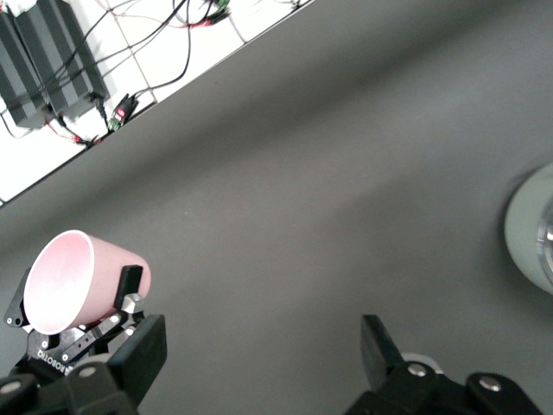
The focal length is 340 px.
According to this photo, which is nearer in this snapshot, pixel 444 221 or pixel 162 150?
pixel 444 221

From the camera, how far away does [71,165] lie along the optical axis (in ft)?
2.68

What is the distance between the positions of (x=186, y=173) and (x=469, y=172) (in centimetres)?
57.0

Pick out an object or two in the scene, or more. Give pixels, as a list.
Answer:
- pink cup (79,280)

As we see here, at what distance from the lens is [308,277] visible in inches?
27.45

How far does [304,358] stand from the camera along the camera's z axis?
71.5 cm

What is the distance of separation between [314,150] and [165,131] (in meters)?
0.34

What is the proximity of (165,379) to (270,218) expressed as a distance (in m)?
0.49

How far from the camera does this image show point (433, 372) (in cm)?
10.4

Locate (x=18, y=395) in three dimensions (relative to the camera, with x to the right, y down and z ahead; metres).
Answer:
(-0.075, 0.054, 0.096)

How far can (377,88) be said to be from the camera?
62.9 cm

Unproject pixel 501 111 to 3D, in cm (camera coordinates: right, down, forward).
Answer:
(39.1, -17.0, 58.2)

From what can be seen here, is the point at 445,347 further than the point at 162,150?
No

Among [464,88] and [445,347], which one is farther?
[445,347]

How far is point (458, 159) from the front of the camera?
1.990 feet

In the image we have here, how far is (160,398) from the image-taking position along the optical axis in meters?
0.82

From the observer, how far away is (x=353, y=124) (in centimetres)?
64.6

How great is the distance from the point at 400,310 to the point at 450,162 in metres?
0.30
